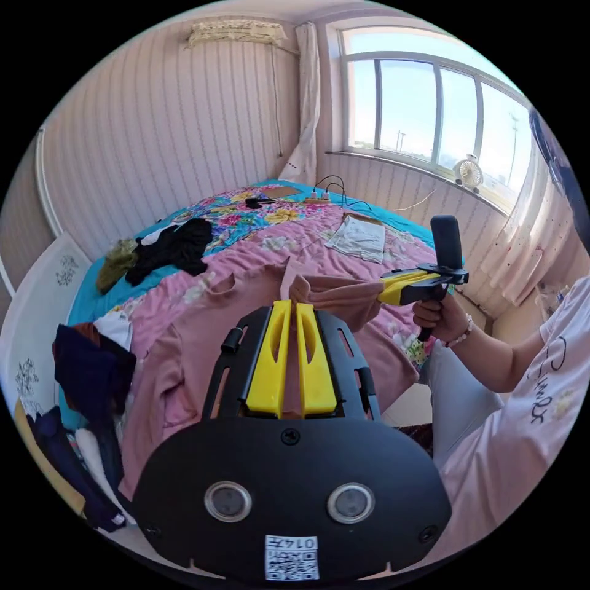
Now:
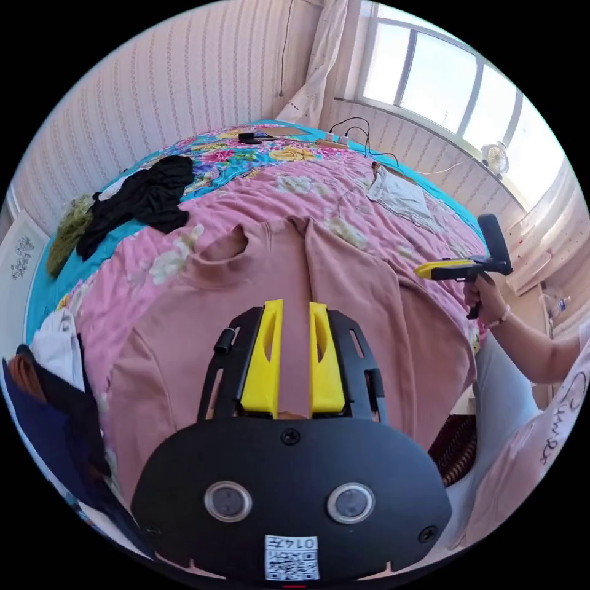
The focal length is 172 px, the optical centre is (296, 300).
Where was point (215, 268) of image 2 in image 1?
[217, 296]
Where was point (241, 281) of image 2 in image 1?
[230, 303]
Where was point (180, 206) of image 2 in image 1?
[202, 259]
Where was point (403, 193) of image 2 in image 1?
[360, 235]
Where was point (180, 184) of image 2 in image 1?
[203, 242]
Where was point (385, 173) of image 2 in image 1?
[349, 221]
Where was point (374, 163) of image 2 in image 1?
[344, 213]
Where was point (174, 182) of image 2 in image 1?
[199, 241]
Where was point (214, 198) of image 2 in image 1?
[223, 255]
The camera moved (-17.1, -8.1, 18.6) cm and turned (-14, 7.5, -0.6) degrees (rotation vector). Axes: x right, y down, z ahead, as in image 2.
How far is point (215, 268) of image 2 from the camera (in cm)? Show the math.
Match in image 1: (217, 296)
Lens distortion: too large to triangulate
Depth by eye ≈ 24.9 cm
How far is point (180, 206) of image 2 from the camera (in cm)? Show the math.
Match in image 1: (202, 259)
Lens distortion: too large to triangulate
Depth by eye ≈ 34.3 cm
